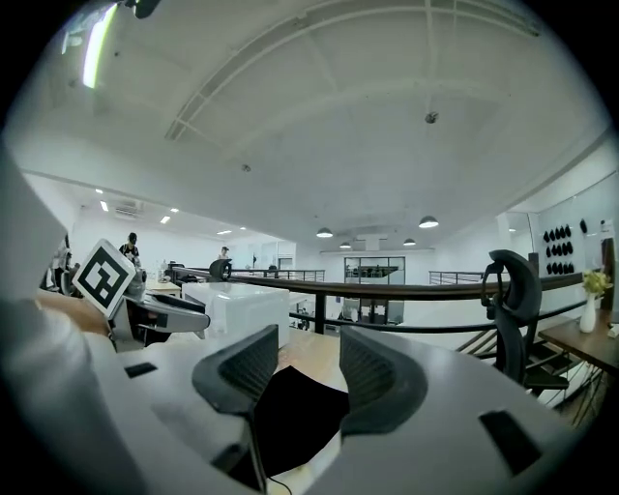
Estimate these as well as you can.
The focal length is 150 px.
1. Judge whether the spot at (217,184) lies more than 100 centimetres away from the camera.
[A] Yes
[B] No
[A]
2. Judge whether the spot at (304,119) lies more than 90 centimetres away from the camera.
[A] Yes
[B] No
[A]
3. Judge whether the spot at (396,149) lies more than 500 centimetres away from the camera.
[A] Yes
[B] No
[B]
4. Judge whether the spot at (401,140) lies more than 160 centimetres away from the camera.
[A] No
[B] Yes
[B]
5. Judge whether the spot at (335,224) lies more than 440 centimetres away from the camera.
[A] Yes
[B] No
[A]
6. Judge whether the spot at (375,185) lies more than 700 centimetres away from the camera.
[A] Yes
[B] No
[B]
